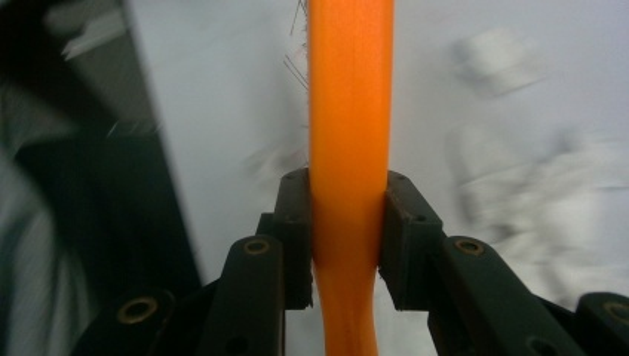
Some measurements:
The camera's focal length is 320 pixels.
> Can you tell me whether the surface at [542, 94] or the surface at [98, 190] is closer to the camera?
the surface at [542, 94]
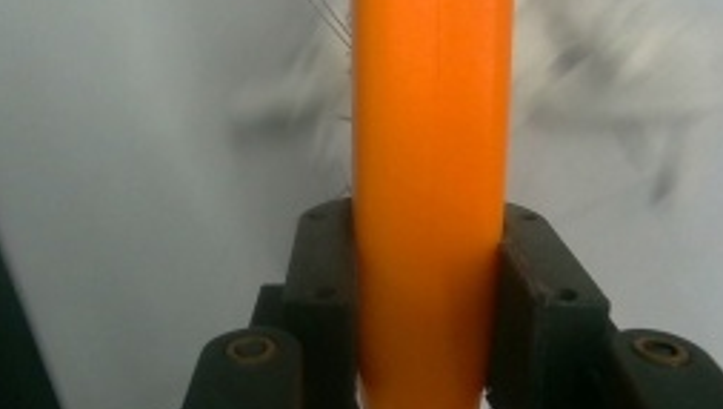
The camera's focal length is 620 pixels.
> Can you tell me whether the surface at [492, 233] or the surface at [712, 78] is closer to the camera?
the surface at [492, 233]
